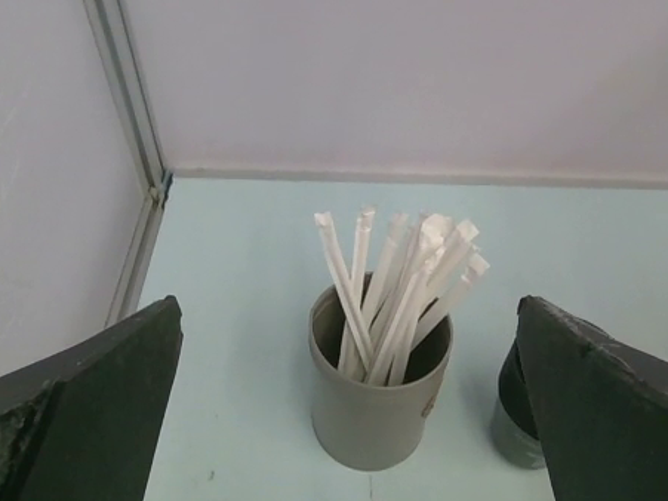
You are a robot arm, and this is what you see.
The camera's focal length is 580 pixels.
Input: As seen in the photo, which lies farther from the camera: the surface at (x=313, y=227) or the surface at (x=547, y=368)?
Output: surface at (x=313, y=227)
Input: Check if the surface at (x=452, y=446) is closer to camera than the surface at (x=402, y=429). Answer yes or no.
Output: no
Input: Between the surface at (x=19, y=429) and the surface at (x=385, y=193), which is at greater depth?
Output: surface at (x=385, y=193)
